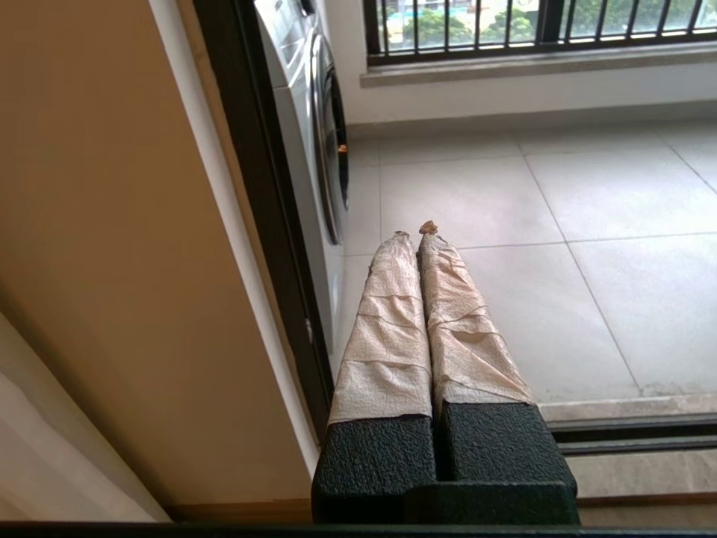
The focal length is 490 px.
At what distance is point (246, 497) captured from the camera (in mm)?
965

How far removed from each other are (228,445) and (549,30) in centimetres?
224.2

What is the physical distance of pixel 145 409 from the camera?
76.3 centimetres

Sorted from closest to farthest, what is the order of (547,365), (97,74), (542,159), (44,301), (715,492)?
1. (97,74)
2. (44,301)
3. (715,492)
4. (547,365)
5. (542,159)

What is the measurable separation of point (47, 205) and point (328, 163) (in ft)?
2.190

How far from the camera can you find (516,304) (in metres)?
1.422

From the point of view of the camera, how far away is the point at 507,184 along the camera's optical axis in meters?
1.939

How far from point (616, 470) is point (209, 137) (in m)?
0.959

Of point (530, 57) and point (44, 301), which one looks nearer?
point (44, 301)

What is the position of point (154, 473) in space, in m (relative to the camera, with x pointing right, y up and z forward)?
(-0.382, -0.386, 0.912)

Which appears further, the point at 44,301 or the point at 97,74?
the point at 44,301

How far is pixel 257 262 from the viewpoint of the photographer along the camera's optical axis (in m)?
0.633

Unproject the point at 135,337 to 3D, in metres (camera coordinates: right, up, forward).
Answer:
(-0.290, -0.090, 0.640)

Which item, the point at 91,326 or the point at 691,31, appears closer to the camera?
the point at 91,326

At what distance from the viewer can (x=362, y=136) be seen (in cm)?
234.1

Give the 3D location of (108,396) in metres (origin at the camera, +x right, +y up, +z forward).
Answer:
(-0.378, -0.194, 0.740)

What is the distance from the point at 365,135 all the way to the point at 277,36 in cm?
154.6

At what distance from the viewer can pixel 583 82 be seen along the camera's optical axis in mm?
2189

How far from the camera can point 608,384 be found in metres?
1.167

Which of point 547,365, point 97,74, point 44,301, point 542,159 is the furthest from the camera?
point 542,159

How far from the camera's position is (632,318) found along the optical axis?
1.327 metres

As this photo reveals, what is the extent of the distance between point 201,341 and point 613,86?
7.534ft

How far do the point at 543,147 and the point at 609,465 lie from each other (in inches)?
61.41
